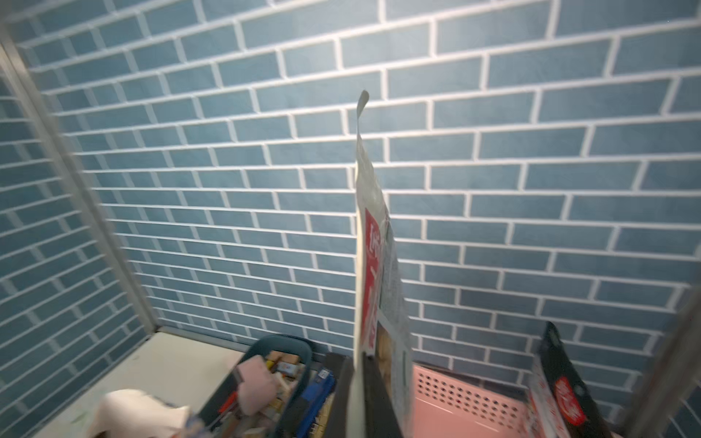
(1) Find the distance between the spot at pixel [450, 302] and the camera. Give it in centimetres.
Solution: Roughly 45 centimetres.
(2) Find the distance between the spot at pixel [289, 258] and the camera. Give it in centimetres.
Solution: Roughly 54 centimetres.
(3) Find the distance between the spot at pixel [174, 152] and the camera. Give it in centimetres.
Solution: Roughly 50 centimetres.
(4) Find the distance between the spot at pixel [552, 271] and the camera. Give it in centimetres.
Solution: Roughly 38 centimetres.
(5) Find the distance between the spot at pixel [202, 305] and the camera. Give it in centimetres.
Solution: Roughly 70 centimetres.
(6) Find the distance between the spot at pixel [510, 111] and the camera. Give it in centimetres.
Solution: Roughly 31 centimetres.
